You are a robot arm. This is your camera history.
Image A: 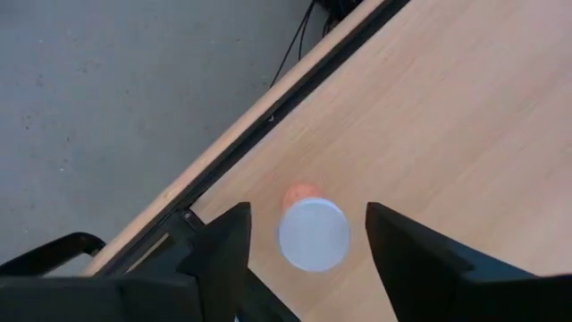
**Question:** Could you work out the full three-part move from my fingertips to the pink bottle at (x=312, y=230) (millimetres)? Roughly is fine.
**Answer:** 2 mm to the left; 1 mm down; 9 mm back.

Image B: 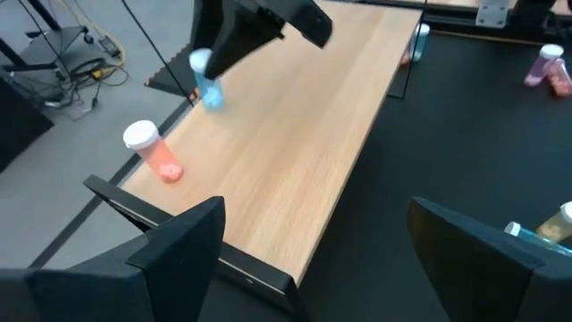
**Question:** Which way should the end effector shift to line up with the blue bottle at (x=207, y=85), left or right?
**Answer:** Left.

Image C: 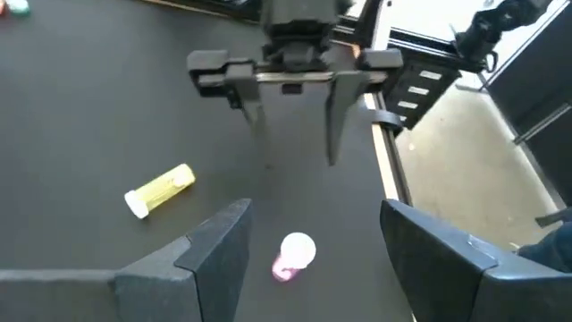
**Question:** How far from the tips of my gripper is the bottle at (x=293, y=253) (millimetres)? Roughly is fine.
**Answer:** 128 mm.

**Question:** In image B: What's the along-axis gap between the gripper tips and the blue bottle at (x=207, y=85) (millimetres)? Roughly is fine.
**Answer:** 201 mm.

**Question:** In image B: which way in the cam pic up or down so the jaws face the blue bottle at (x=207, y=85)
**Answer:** Up.

